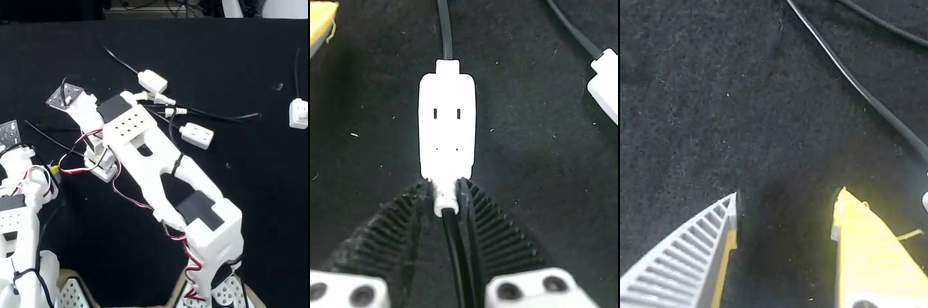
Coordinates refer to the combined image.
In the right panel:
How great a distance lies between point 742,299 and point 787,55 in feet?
0.347

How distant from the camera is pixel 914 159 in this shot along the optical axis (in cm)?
15.3

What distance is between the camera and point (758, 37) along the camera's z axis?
0.151m

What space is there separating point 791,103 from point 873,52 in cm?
4.5

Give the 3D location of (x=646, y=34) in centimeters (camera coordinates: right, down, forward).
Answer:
(-5.4, -5.1, 14.5)

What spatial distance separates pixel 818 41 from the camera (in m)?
0.154

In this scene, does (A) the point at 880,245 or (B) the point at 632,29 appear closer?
(A) the point at 880,245

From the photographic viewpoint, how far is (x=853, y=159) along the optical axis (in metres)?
0.150

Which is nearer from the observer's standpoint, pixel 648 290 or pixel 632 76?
pixel 648 290

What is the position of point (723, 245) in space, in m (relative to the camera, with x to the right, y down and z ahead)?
(-0.015, 0.028, 0.104)

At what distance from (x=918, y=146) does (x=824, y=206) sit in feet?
0.167

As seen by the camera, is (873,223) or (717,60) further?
(717,60)

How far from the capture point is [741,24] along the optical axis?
151 millimetres

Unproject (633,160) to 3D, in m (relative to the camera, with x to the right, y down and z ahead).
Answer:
(-0.058, 0.003, 0.139)

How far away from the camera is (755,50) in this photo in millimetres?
150

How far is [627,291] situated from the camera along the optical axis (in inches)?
3.12

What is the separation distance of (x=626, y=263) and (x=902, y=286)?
10.6cm

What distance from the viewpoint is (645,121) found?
0.465 feet

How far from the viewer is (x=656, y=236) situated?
138 millimetres

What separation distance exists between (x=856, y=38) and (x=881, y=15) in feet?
0.055
